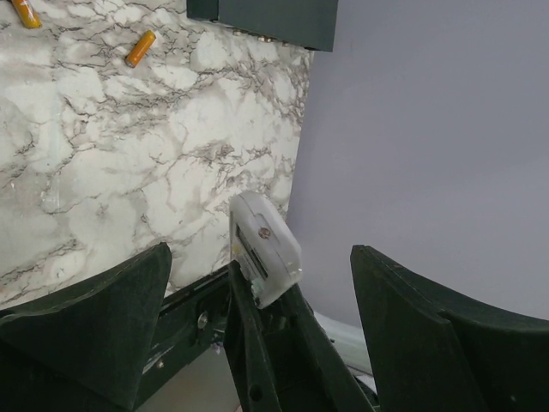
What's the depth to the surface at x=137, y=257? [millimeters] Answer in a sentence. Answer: Looking through the camera, the surface at x=137, y=257 is about 122 mm away.
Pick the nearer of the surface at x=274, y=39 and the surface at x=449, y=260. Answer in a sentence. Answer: Checking the surface at x=274, y=39 against the surface at x=449, y=260, the one with less depth is the surface at x=274, y=39.
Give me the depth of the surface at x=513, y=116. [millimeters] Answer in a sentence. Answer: From the lens, the surface at x=513, y=116 is about 653 mm away.
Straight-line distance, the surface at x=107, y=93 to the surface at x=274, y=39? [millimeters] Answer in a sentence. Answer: As the crow flies, the surface at x=107, y=93 to the surface at x=274, y=39 is 315 mm.
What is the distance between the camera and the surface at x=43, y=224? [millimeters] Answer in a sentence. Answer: The camera sees the surface at x=43, y=224 at a depth of 284 mm.
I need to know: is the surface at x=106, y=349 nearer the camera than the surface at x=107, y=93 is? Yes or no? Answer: yes
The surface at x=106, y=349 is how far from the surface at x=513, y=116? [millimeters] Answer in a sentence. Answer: The vector from the surface at x=513, y=116 to the surface at x=106, y=349 has a length of 792 mm.
